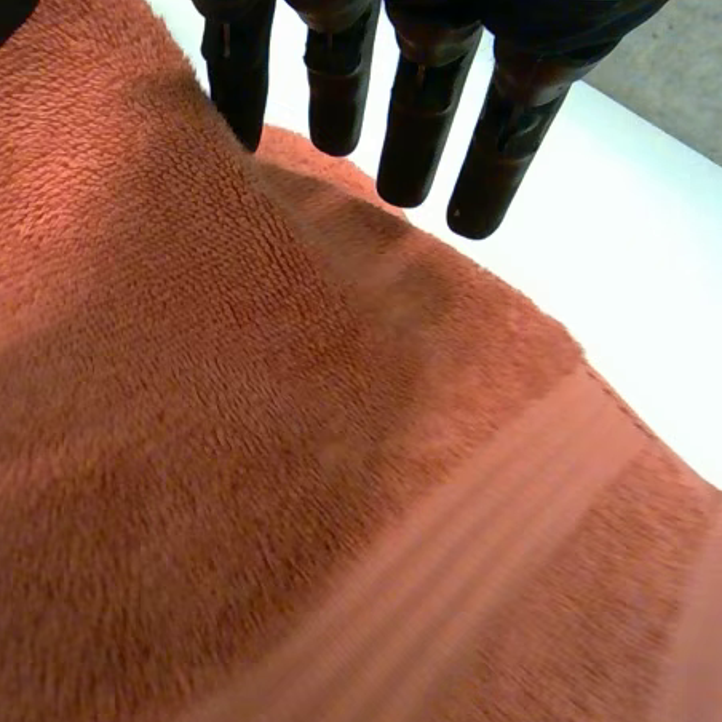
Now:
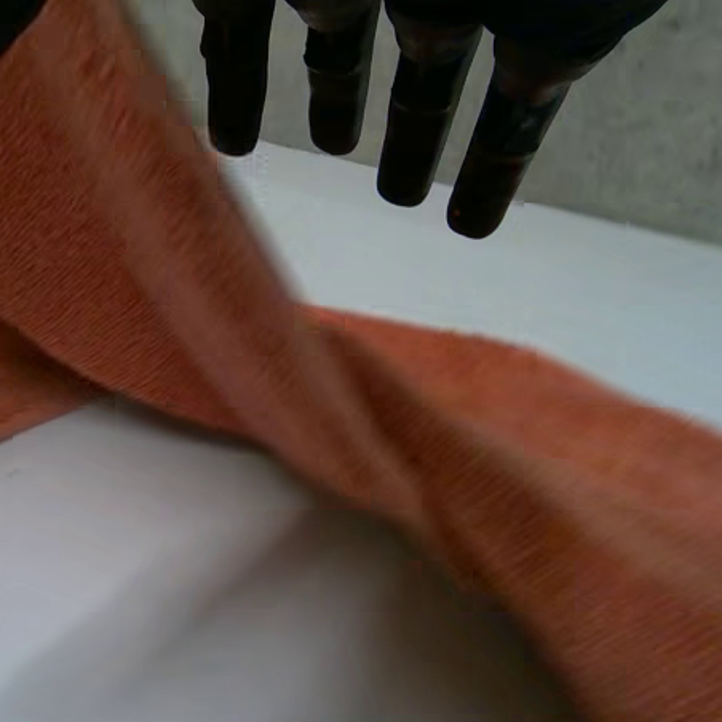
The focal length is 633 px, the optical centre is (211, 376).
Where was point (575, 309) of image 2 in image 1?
[566, 160]
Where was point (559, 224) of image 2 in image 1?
[592, 100]
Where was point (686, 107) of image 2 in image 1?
out of view
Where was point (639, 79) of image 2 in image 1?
out of view
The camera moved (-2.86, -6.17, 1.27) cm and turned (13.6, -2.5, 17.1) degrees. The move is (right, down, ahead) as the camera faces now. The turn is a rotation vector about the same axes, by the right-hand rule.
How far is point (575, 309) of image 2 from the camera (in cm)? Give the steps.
In image 1: (566, 160)
Lens distortion: small
With the camera's turn undone = (566, 160) rotated by (-13.6, 2.5, -17.1) degrees = (522, 220)
Shift in y = 220 − 309 = -89 px
Pixels from centre = 220 − 376 = -156 px
Depth = (focal length × move down − pixels from centre × move ahead) / shift = (633 × (-6.17) − (-156) × 1.27) / (-89) = (-3905.61 − (-198.12)) / (-89) = -3707.49 / (-89) = 41.7 cm
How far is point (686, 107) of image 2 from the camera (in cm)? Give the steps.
In image 1: out of view, so can't triangulate
Estimated depth ≈ 54.1 cm
